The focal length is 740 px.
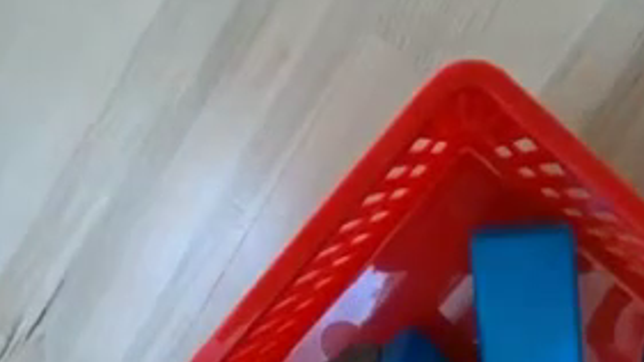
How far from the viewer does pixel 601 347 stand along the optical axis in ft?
0.586

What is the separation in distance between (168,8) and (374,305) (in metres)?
0.087

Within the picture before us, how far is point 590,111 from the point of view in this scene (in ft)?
0.569

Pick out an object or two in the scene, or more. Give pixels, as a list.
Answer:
- red bin (473, 129)

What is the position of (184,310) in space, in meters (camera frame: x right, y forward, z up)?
(-0.035, 0.198, -0.034)

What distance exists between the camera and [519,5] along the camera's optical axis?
0.174 m

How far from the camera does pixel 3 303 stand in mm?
207

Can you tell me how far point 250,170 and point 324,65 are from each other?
3.2 cm

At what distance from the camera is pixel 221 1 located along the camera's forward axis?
0.187 meters

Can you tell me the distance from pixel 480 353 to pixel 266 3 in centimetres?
9.7

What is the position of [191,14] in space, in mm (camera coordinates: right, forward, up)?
(-30, 188, 39)

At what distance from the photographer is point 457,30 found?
0.582 ft

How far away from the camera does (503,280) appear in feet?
0.536

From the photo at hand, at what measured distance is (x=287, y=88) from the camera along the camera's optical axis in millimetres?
186

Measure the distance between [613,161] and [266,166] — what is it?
85 mm

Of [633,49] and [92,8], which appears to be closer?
[633,49]

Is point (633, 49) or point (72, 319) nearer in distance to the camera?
point (633, 49)

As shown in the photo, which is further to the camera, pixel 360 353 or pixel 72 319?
pixel 72 319
